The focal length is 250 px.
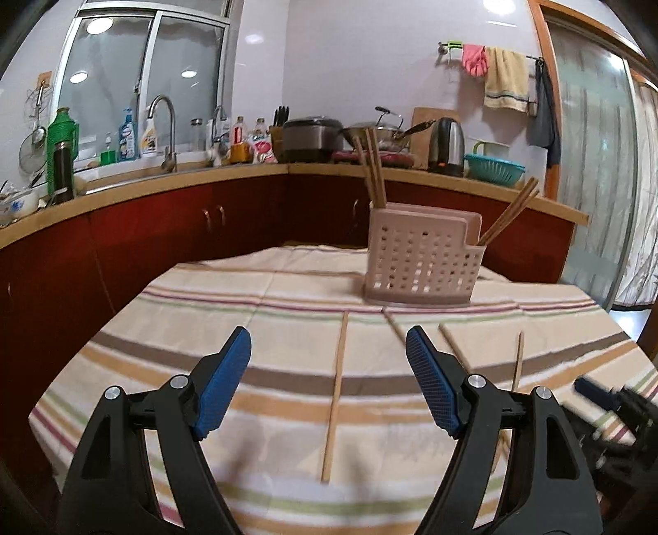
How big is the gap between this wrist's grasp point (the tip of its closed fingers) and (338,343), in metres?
0.18

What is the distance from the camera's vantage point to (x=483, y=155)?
89.0 centimetres

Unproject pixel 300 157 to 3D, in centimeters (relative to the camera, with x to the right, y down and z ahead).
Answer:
(-13.9, -50.3, 110.4)

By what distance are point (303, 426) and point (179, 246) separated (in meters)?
0.67

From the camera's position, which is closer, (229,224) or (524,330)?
(524,330)

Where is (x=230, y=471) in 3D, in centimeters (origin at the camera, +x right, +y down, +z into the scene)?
(-7.9, 16.5, 14.1)

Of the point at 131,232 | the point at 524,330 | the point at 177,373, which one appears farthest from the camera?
the point at 131,232

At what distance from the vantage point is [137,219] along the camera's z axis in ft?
1.73

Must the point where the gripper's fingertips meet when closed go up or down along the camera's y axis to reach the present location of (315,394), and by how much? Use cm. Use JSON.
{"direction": "down", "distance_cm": 9.3}

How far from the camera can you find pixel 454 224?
0.32 meters

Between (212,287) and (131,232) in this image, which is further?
(131,232)

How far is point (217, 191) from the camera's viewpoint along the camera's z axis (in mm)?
741

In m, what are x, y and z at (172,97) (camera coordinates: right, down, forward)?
(-0.909, -0.967, 1.005)

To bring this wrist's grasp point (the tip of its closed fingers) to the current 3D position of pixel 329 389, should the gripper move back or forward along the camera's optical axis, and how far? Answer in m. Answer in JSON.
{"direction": "forward", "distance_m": 0.104}

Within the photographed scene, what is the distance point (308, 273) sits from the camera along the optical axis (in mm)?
485

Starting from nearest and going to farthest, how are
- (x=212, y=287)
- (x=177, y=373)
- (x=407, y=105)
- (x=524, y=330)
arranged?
1. (x=177, y=373)
2. (x=524, y=330)
3. (x=212, y=287)
4. (x=407, y=105)

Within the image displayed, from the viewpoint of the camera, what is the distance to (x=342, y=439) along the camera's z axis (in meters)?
0.18

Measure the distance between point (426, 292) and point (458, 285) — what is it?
0.06 meters

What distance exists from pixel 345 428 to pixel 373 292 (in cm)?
22.2

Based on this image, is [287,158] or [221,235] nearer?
[221,235]

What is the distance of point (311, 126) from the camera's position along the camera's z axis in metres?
1.03

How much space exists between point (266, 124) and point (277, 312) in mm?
1260

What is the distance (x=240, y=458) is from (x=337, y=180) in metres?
0.90

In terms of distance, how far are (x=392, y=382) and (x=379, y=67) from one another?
5.127ft

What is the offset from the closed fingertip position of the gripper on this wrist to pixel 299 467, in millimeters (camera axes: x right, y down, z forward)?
(-24, 127, 24)

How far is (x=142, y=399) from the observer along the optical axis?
0.06 meters

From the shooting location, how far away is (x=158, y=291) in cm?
38.4
